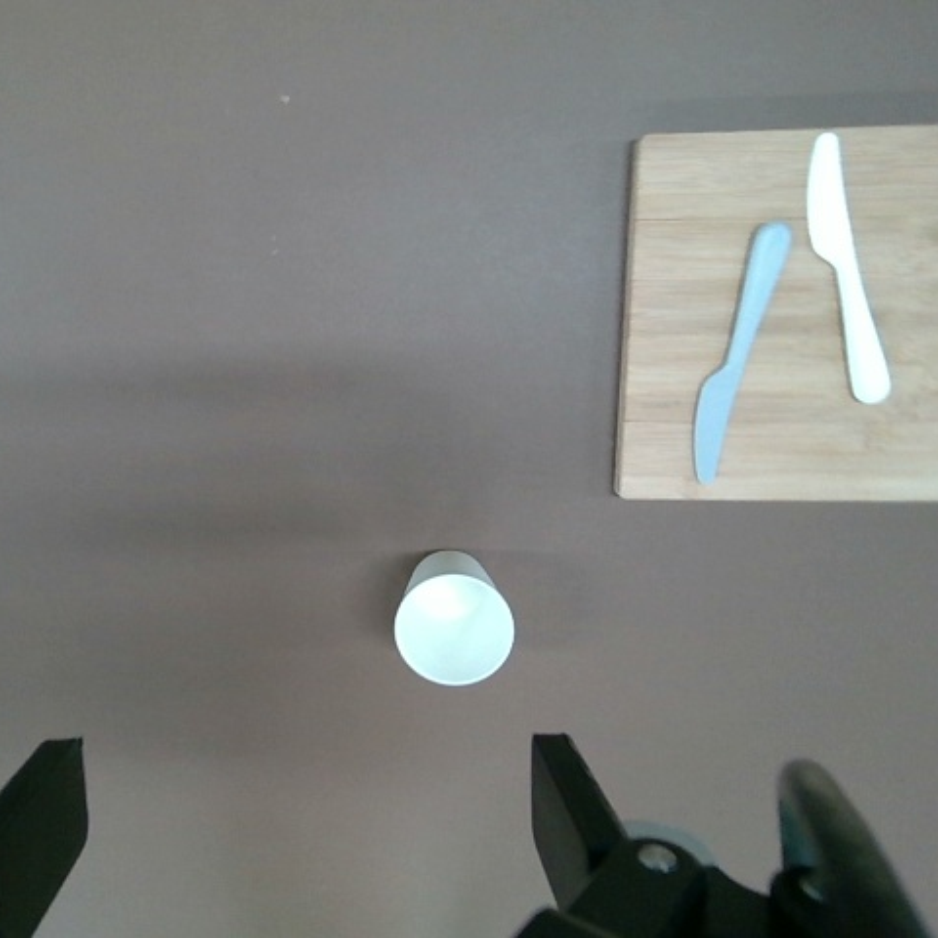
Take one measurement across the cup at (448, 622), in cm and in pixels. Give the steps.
Actual size ≈ 7.5 cm
Opposite edges: (401, 654), (497, 590)
Size in pixels = √((497 − 401)² + (654 − 590)²) = 115 px
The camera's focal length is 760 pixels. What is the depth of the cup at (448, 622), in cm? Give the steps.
Distance from the camera = focal length × actual size ÷ size in pixels = 760 × 7.5 ÷ 115 = 49.6 cm
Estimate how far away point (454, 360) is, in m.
0.529
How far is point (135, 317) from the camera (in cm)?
53.9
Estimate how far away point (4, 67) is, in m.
0.510
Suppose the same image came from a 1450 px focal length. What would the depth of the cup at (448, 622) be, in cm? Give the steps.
Distance from the camera = focal length × actual size ÷ size in pixels = 1450 × 7.5 ÷ 115 = 94.6 cm
